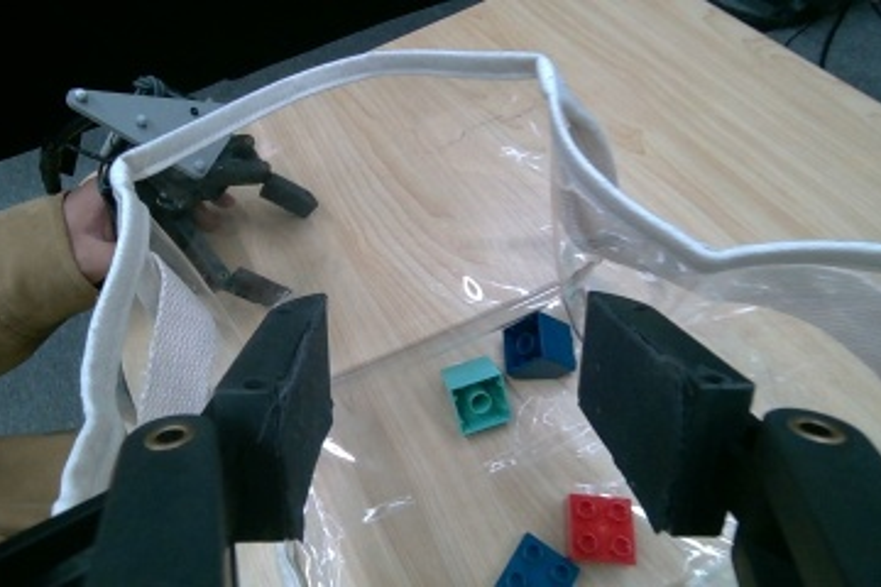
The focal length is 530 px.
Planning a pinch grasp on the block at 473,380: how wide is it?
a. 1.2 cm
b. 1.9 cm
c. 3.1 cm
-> c
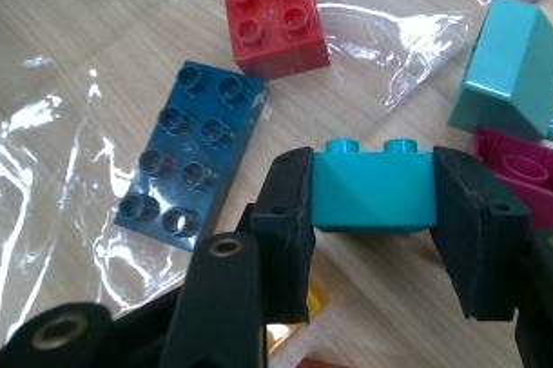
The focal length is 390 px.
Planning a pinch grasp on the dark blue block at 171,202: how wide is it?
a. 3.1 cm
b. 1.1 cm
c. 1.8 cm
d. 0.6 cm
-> a
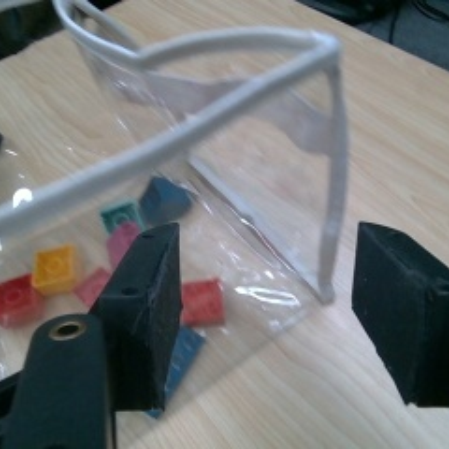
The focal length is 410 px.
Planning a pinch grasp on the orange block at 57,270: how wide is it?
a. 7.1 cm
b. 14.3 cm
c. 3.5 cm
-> c
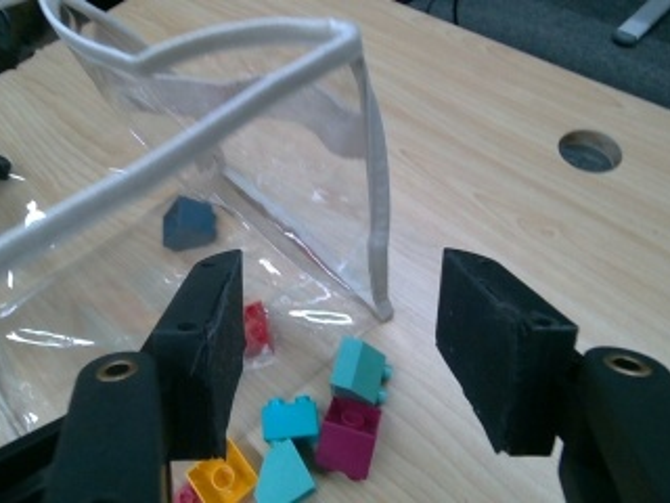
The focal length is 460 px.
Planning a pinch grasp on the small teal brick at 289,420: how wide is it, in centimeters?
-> 1.9 cm
